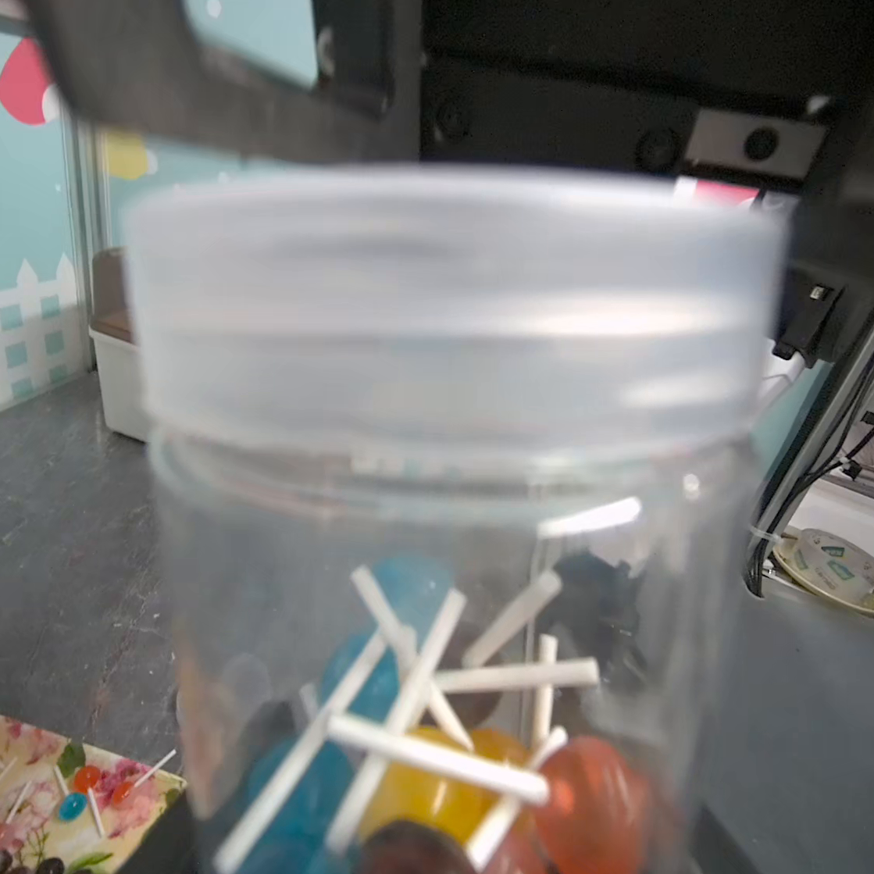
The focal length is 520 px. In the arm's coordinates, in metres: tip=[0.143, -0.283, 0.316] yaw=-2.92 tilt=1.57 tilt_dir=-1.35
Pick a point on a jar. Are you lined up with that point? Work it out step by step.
Jar: at (556, 547)
Where the gripper would land if it went straight down: below the image
Offset right in the image ≈ 0.003 m
Offset up in the image ≈ -0.015 m, ignoring height (the point only appears above the landing spot because of the viewpoint)
Image right, in the arm's axes = (cos(yaw), sin(yaw)) = (cos(-2.92), sin(-2.92)) = (-0.976, -0.220)
Image up, in the arm's axes = (-sin(yaw), cos(yaw)) = (0.220, -0.976)
Move = offset right × image right + offset up × image up = 0.003 × (-0.976, -0.220) + (-0.015) × (0.220, -0.976) = (-0.006, 0.014) m
Target = tip + move = (0.143, -0.283) + (-0.006, 0.014) = (0.137, -0.269) m
Distance to move = √((-0.006)² + 0.014²) = 0.015 m
Lined up (within 0.02 m)? 0.015 < 0.02, so yes
